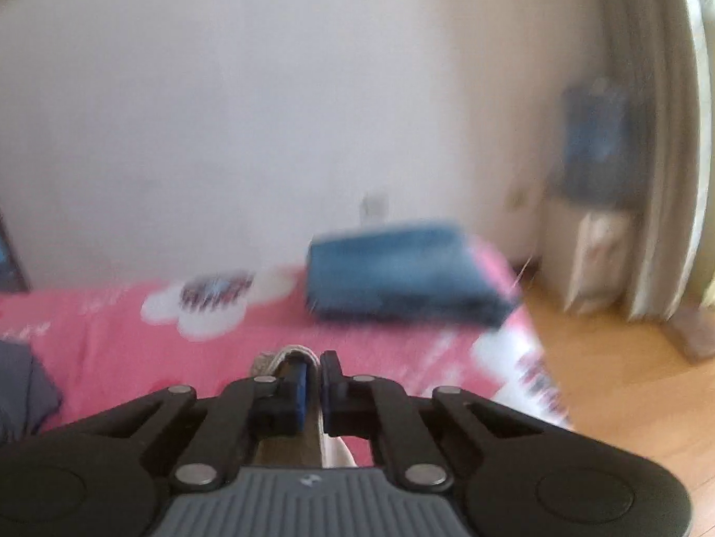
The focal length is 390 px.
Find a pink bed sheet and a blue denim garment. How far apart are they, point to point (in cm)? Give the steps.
Pink bed sheet: pixel (110, 345), depth ≈ 53.3 cm
Blue denim garment: pixel (418, 272), depth ≈ 46.4 cm
Gap in the image plane ≈ 45.0 cm
Depth gap = 53.3 − 46.4 = 6.9 cm
Straight-line distance = √(gap in the image plane² + depth gap²) = √(45.0² + 6.9²) = 45.5 cm
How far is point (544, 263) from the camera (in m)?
1.21
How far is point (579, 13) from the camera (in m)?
0.81
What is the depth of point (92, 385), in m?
0.46
